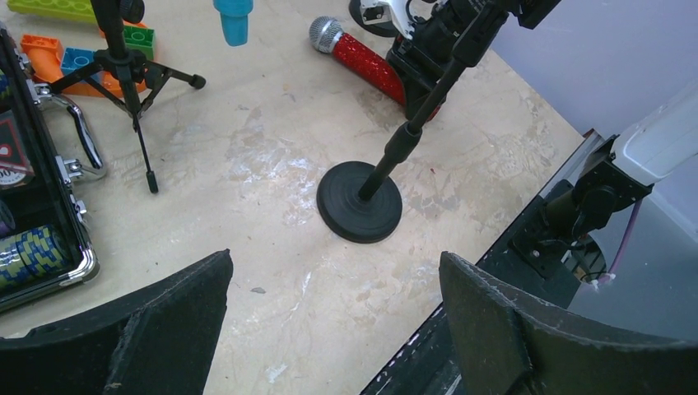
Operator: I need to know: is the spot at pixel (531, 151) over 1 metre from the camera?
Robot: no
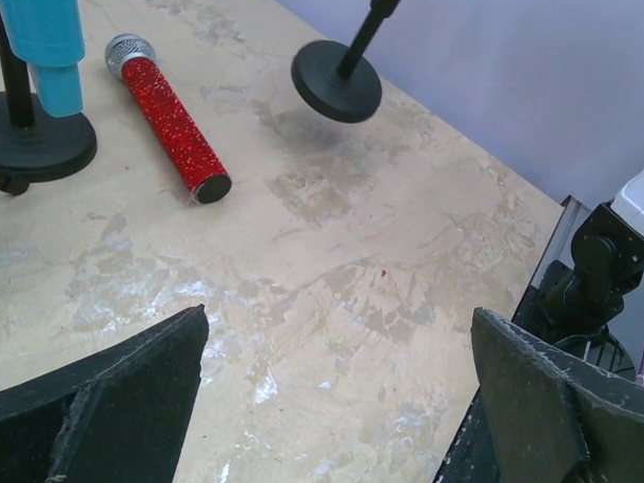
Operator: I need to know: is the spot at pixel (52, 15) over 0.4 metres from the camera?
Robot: no
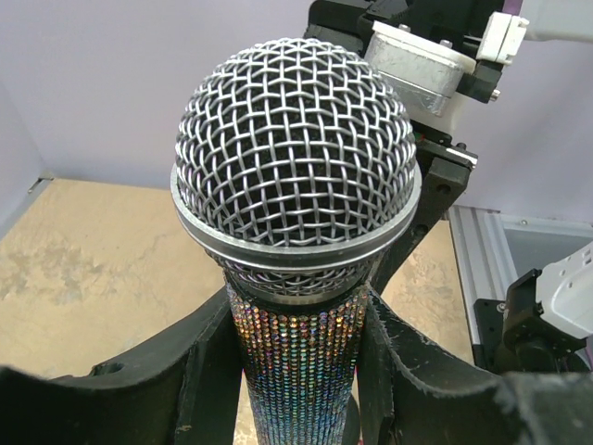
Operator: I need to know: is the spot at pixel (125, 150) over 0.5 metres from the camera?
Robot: yes
